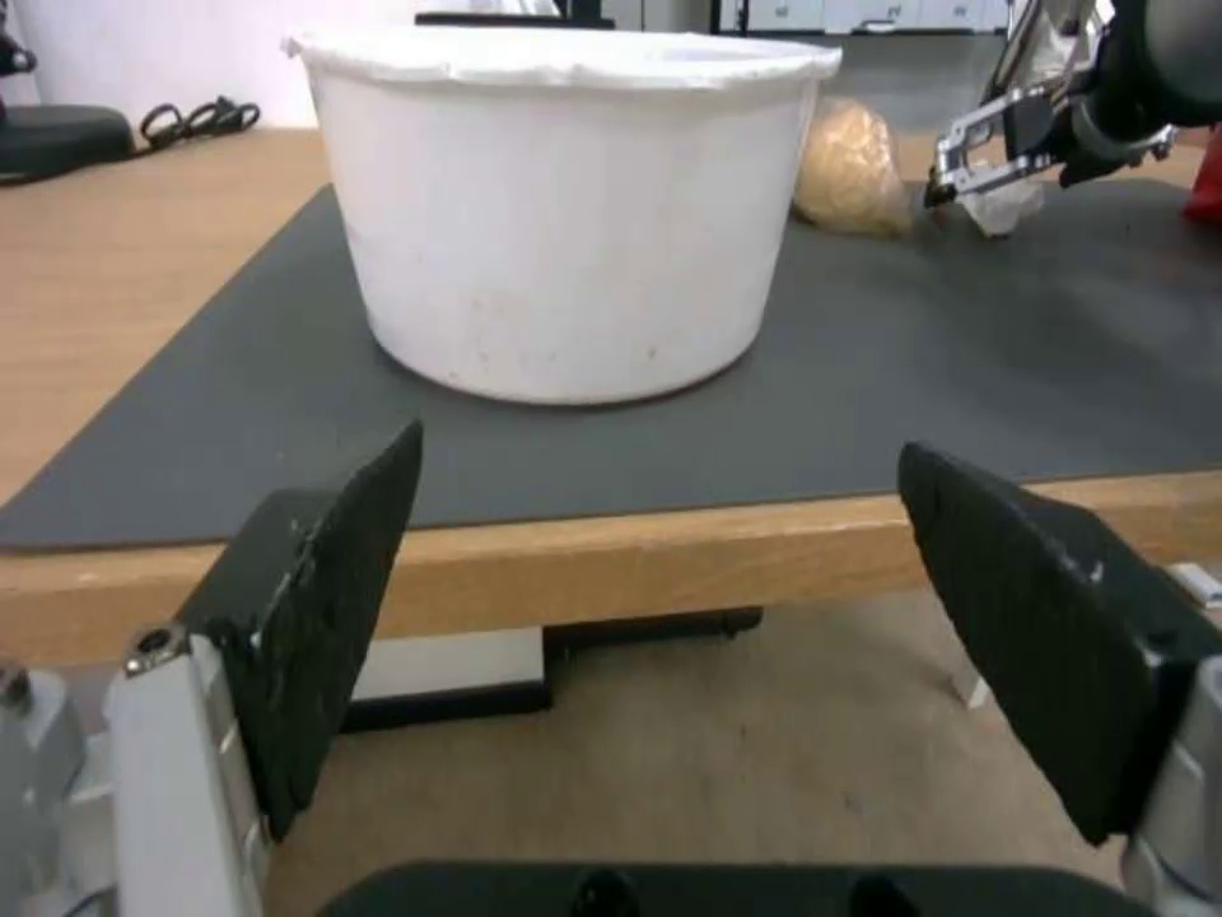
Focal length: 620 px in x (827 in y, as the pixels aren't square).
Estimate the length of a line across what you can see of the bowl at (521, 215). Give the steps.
Physical size ≈ 17.2 cm
Edge pixels: (340, 209), (784, 225)
Apparent size = √((784 - 340)² + (225 - 209)²) = 444 px
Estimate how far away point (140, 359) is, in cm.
26.7
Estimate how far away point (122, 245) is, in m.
0.38
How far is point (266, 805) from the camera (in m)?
0.08
